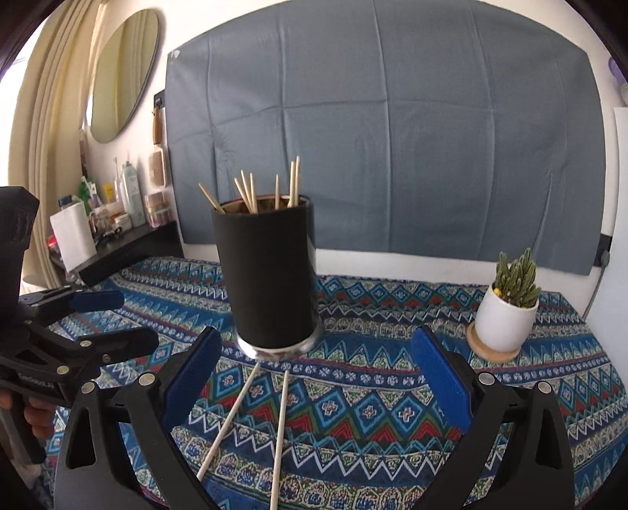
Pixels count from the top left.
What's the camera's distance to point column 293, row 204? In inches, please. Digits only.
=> 10.5
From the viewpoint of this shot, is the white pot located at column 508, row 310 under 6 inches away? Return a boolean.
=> false
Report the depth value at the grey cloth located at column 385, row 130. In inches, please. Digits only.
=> 15.0
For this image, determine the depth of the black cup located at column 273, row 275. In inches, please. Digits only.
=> 8.7
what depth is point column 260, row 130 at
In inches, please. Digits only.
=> 17.7
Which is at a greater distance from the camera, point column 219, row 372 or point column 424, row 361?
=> point column 219, row 372
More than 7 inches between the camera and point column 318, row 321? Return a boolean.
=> true
